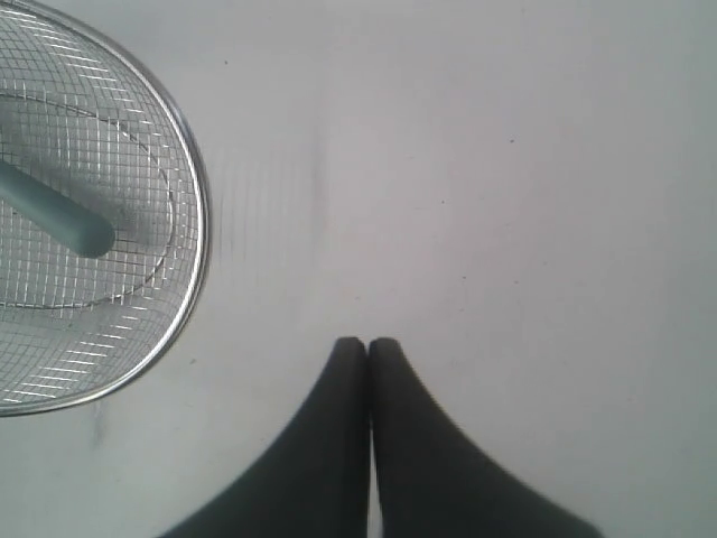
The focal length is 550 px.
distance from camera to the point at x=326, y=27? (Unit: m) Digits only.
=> 0.299
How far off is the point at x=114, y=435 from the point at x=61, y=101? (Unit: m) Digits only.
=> 0.203
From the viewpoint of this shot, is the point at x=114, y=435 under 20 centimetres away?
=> no
